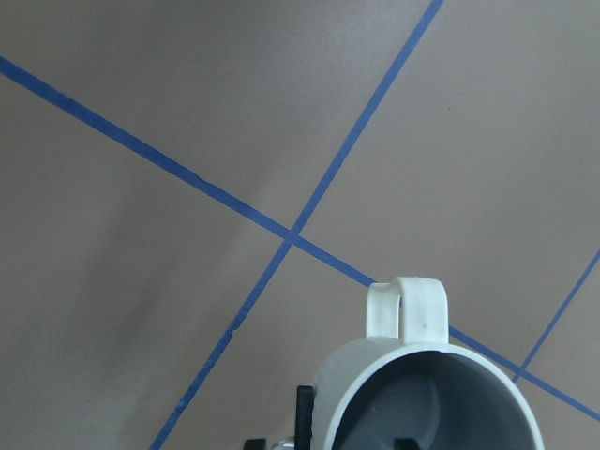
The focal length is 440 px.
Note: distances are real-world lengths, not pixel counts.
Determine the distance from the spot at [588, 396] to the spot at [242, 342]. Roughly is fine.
Somewhere around 56 cm.
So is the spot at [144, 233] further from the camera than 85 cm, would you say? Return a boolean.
False
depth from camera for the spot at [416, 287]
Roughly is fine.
Around 19 cm.
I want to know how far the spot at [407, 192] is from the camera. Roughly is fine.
It's 43 cm away.
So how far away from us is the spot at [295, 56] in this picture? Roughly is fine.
It's about 36 cm away.
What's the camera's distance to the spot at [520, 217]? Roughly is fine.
Depth: 50 cm.
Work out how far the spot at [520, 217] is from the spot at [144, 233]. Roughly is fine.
It's about 40 cm.
